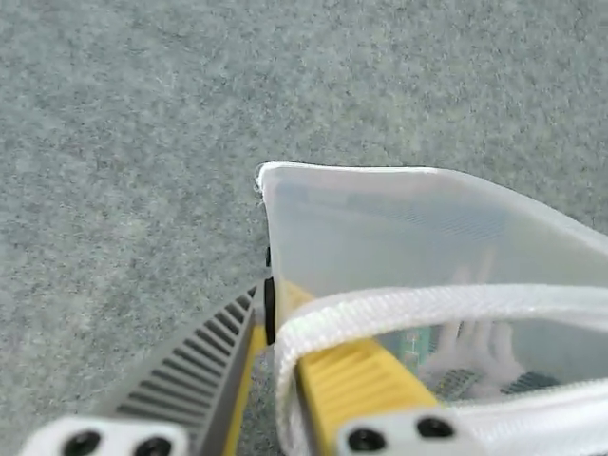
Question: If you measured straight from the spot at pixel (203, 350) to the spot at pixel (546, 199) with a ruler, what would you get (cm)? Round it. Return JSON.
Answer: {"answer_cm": 32}

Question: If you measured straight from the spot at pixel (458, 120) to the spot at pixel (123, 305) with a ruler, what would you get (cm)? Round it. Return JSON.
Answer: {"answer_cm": 26}

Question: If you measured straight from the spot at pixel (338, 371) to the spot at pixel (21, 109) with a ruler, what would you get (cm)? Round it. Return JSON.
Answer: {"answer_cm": 25}

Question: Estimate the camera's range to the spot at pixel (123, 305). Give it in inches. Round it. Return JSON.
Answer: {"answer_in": 10}

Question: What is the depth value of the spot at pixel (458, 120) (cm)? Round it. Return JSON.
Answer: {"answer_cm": 32}

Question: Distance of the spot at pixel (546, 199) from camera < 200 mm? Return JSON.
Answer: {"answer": false}

